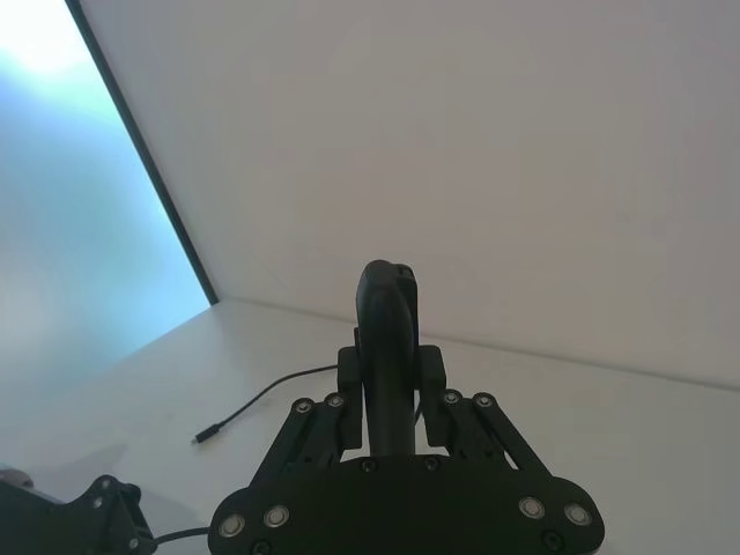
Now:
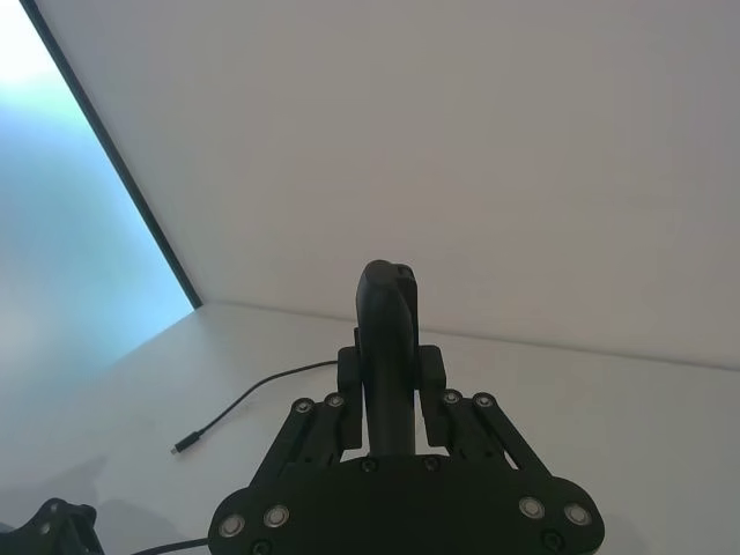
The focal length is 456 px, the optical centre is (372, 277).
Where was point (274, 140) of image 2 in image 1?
[304, 145]
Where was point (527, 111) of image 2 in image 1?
[557, 131]
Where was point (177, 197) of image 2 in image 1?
[201, 195]
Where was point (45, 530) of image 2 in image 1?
[98, 504]
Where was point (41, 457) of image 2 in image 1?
[62, 441]
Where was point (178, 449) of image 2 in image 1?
[198, 439]
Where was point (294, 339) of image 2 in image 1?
[311, 339]
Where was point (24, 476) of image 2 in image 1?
[47, 459]
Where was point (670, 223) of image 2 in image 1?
[691, 245]
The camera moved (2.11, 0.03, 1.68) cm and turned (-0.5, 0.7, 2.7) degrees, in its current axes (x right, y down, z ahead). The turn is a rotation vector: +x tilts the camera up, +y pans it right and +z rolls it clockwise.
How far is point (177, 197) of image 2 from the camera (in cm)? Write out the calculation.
Same point in image 1: (201, 195)
Lens distortion: small
Corrected for the turn = (201, 195) rotated by (0.5, -0.7, -2.7) degrees = (191, 199)
Disparity in x = 191 - 177 = 14 px
Pixels from centre = 191 - 372 = -181 px
Depth = (focal length * move right - pixels from centre * move ahead) / disparity = (456 * 2.11 - (-181) * 1.68) / 14 = (962.16 - (-304.08)) / 14 = 1266.24 / 14 = 90.4 cm
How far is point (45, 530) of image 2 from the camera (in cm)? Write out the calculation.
Same point in image 1: (98, 504)
Lens distortion: small
Corrected for the turn = (98, 504) rotated by (0.5, -0.7, -2.7) degrees = (103, 513)
Disparity in x = 103 - 45 = 58 px
Pixels from centre = 103 - 372 = -269 px
Depth = (focal length * move right - pixels from centre * move ahead) / disparity = (456 * 2.11 - (-269) * 1.68) / 58 = (962.16 - (-451.92)) / 58 = 1414.08 / 58 = 24.4 cm
